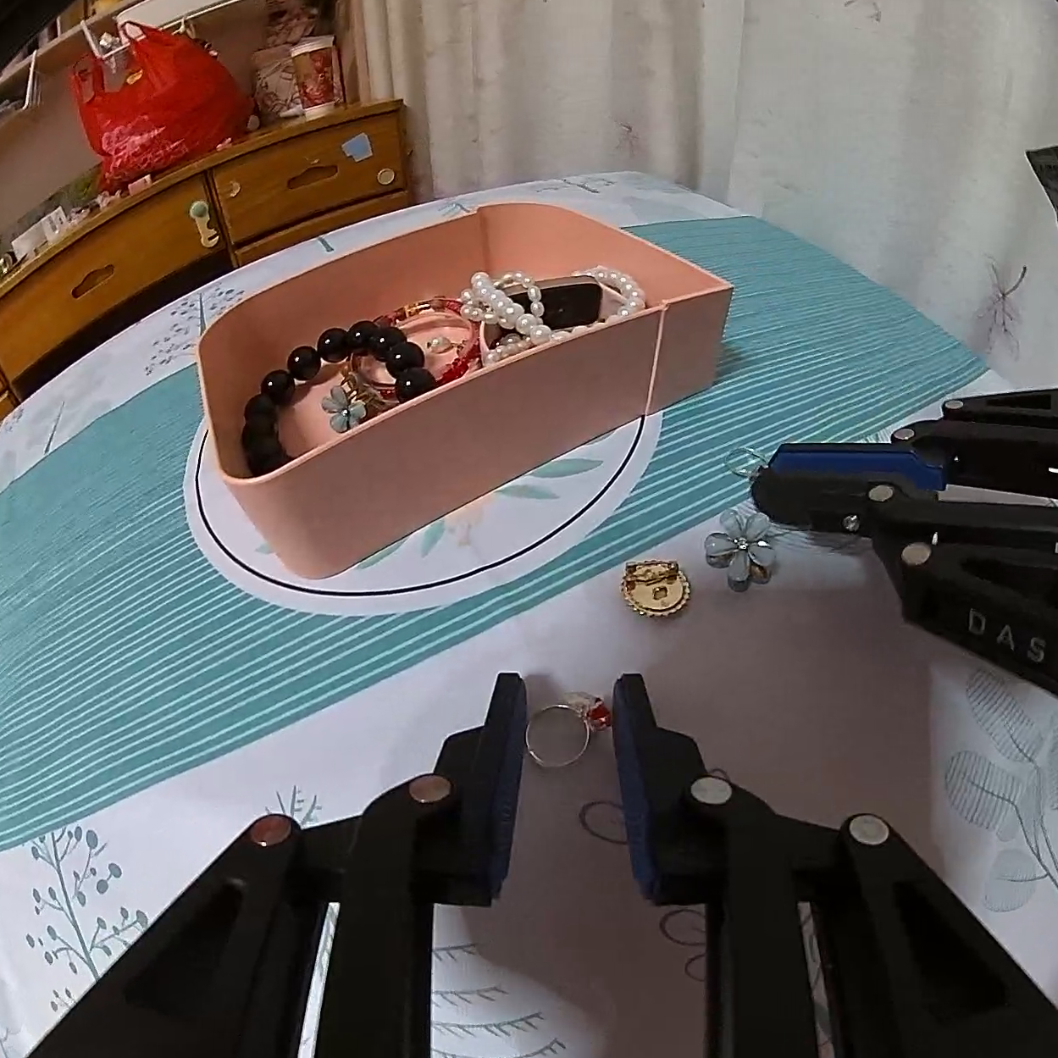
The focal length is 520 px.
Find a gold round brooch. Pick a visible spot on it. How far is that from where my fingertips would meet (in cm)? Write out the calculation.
Where the fingertips would meet: pixel (559, 696), depth: about 13.1 cm
Gold round brooch: pixel (655, 590), depth: about 14.2 cm
Ahead = object depth - fingertip depth = 14.2 - 13.1 = 1.1 cm
Right of the fingertips: about 2.6 cm
Down from the fingertips: about -2.7 cm
Total distance = sqrt(ahead^2 + right^2 + down^2) = sqrt(1.1^2 + 2.6^2 + (-2.7)^2) = 3.9 cm
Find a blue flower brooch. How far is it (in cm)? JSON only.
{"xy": [739, 547], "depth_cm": 14.3}
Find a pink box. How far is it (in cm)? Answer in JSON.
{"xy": [478, 460], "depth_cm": 15.4}
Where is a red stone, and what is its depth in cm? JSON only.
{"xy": [563, 728], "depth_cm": 12.5}
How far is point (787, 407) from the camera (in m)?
0.197
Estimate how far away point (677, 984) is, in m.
0.089
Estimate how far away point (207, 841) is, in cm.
10.2
